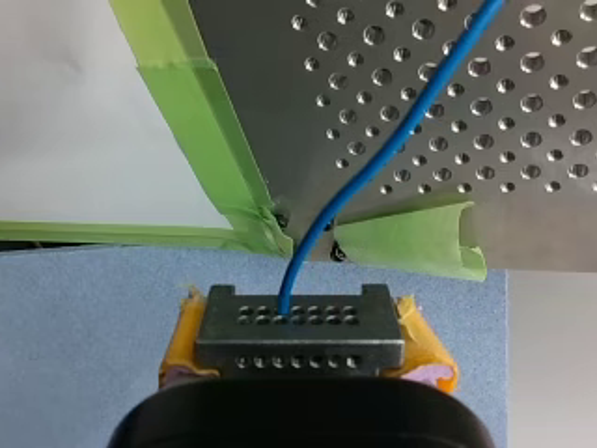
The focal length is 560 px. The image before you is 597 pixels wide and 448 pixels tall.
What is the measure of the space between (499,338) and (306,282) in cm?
15.7

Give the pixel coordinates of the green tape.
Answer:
(198, 120)

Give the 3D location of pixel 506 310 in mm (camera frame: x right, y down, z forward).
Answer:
(156, 65, 424)

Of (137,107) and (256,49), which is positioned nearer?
(256,49)

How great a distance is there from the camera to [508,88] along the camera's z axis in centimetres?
24.6

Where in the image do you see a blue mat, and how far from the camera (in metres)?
[30,344], 0.534 metres

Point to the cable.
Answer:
(374, 159)

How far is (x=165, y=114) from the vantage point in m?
0.309

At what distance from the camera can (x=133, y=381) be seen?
21.29 inches

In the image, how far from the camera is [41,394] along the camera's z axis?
1.892 feet

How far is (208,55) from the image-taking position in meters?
0.269

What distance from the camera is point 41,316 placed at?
51.0cm

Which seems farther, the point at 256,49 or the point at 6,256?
the point at 6,256

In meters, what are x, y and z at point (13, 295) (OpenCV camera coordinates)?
(-0.256, 0.065, 0.502)

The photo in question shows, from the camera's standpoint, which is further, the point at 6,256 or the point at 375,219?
the point at 6,256

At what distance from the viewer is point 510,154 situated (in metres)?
0.275

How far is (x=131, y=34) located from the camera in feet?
0.895

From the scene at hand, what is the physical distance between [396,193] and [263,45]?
10.9 cm

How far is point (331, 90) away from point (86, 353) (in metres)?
0.388

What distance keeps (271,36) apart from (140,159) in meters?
0.136
